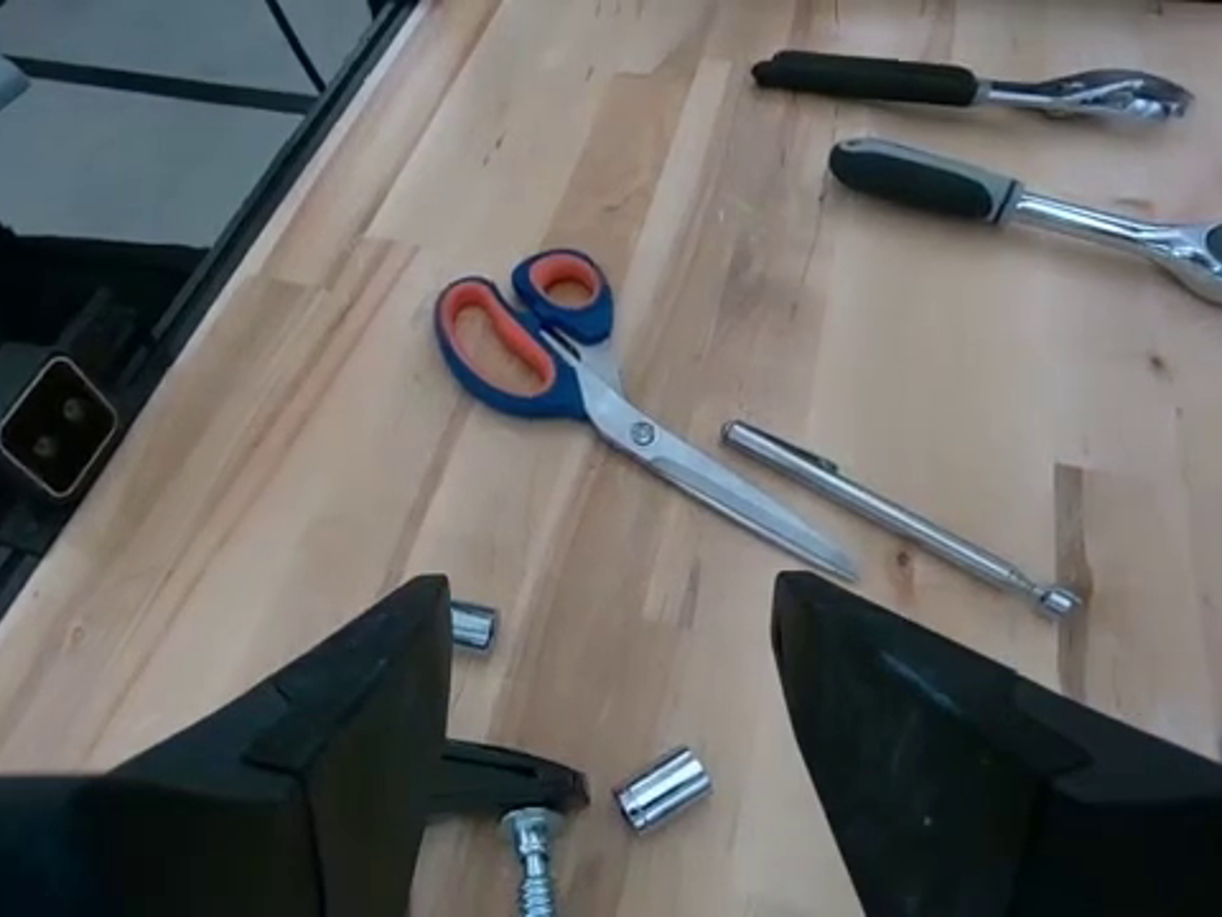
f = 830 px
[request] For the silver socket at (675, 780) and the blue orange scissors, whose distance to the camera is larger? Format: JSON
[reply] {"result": "blue orange scissors"}
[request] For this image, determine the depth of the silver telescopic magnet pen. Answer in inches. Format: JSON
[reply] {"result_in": 11.9}
